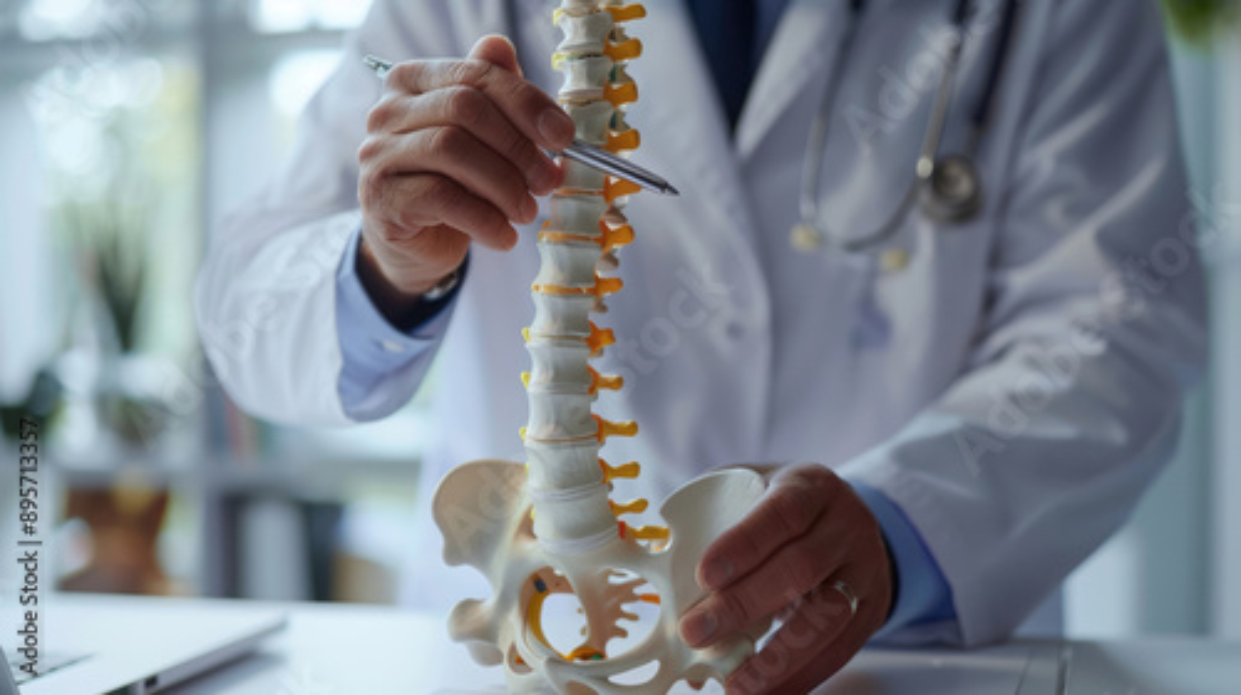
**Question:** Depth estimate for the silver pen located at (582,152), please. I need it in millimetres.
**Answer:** 754 millimetres, roughly.

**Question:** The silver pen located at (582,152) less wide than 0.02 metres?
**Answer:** yes

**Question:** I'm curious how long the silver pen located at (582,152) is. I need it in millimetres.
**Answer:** It's about 138 millimetres long.

